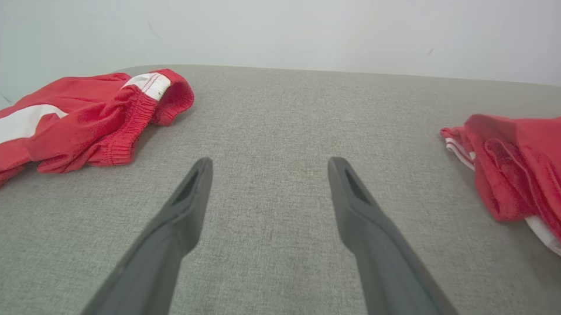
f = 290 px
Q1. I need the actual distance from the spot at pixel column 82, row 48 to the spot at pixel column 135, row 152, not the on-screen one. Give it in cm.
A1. ~54.4cm

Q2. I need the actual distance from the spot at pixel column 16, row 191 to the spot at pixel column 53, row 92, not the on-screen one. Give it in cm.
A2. ~16.0cm

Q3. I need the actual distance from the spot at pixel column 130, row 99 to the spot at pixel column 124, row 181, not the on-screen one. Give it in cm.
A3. ~8.0cm

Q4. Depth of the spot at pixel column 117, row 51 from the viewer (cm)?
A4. Looks like 62.5cm.

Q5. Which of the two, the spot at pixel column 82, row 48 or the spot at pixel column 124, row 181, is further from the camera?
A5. The spot at pixel column 82, row 48 is farther.

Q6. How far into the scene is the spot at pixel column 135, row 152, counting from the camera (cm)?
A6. Depth: 26.3cm.

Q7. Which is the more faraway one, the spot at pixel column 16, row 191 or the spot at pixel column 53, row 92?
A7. the spot at pixel column 53, row 92

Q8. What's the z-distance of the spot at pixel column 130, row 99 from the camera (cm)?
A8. The depth is 26.0cm.

